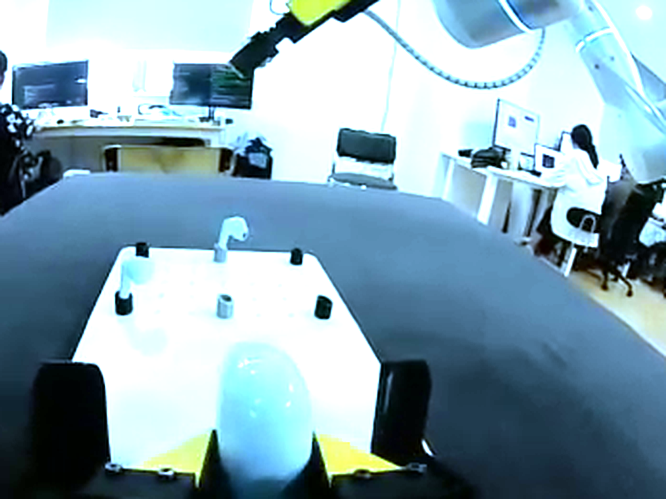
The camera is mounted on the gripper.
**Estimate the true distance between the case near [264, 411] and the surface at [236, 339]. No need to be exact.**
0.13 m.

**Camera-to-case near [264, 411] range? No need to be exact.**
0.09 m.

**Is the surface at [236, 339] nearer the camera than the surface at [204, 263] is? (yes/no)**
Yes.

